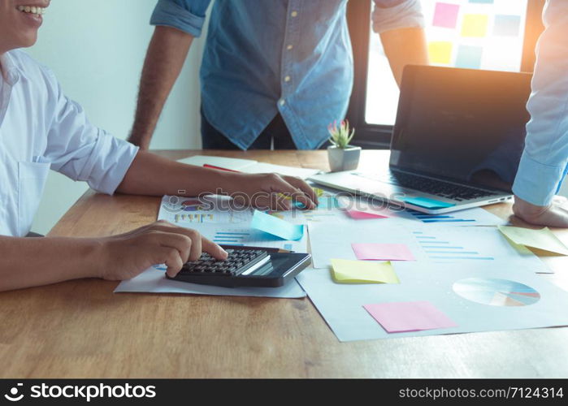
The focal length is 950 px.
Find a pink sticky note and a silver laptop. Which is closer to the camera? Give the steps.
Pink sticky note: pixel (409, 317), depth ≈ 90.8 cm
Silver laptop: pixel (448, 142), depth ≈ 136.6 cm
Depths: 90.8 < 136.6
Closer to the camera: pink sticky note
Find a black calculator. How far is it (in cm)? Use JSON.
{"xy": [244, 268], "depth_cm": 97.2}
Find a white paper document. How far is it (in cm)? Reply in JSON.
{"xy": [422, 244], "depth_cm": 109.5}
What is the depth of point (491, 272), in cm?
101.4
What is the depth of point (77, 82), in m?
1.78
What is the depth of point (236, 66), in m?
1.60
